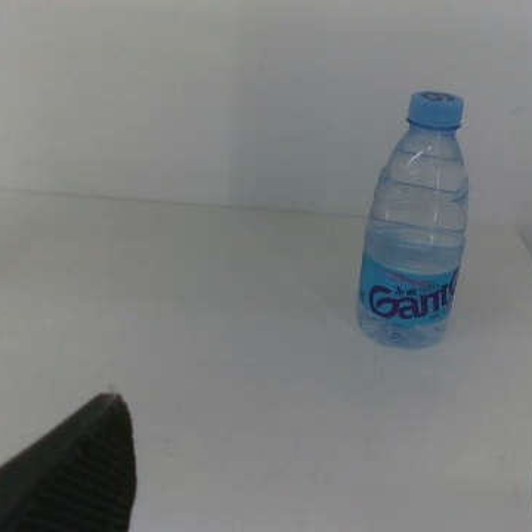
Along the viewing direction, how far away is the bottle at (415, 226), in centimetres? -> About 40.7 centimetres.
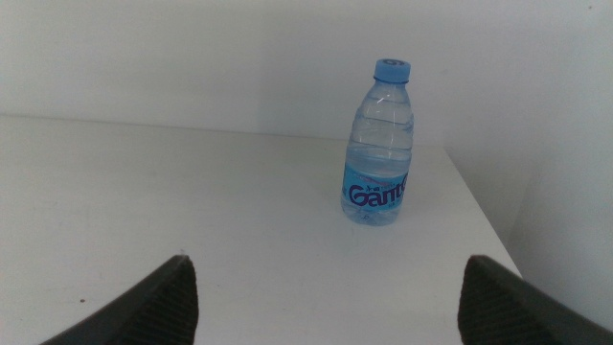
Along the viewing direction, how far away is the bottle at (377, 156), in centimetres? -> About 41.0 centimetres.
